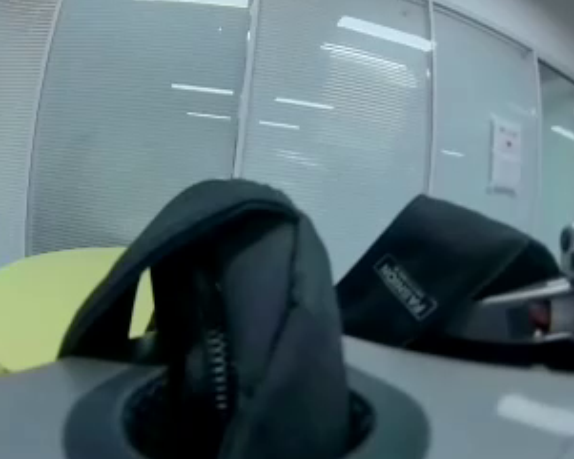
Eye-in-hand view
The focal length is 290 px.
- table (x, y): 42,303
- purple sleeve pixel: Not found.
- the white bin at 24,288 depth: White bin not found.
